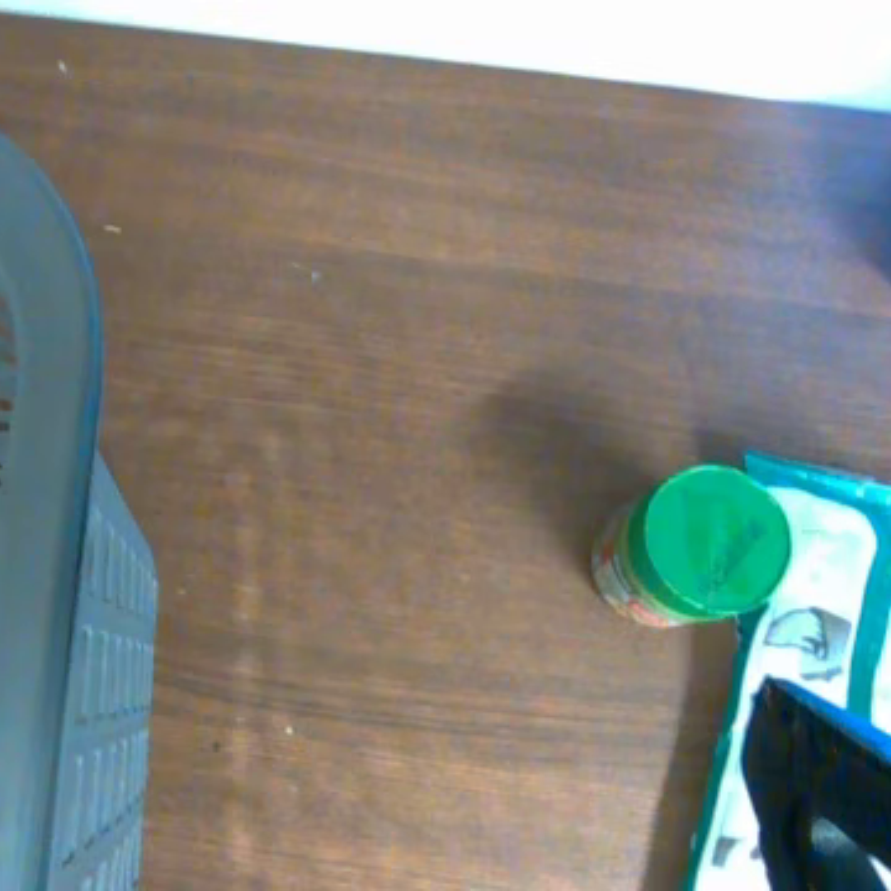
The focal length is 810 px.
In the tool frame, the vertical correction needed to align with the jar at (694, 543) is 12.2 cm down.
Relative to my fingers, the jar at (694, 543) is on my right.
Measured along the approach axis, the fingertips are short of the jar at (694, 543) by 23.0 cm.
